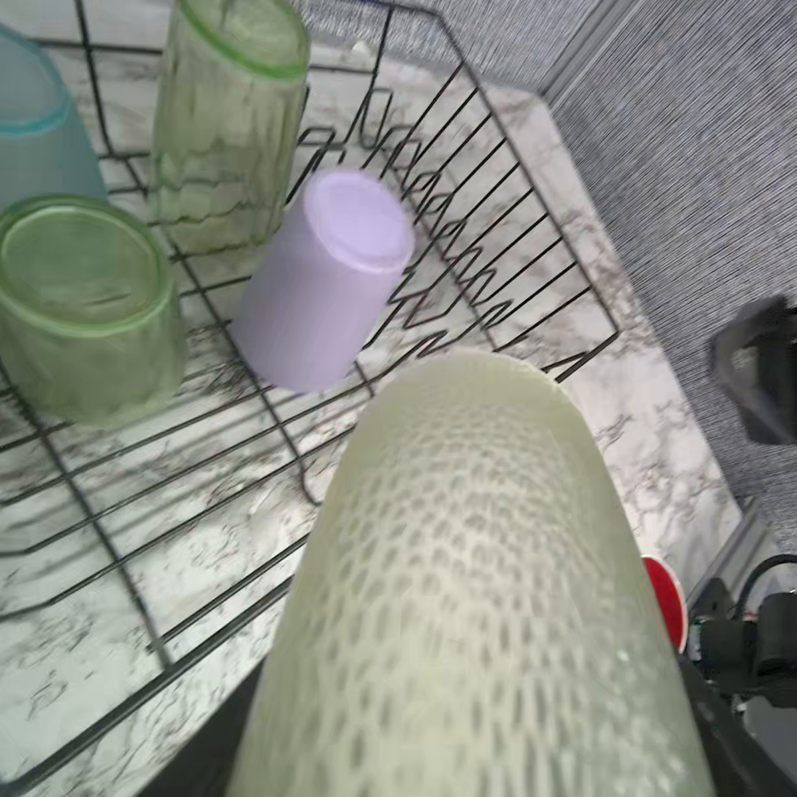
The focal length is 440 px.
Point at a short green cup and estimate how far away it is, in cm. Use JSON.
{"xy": [82, 311], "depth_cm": 18.7}
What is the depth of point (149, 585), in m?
0.259
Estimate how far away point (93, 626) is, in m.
0.241
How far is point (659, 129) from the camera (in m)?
0.684
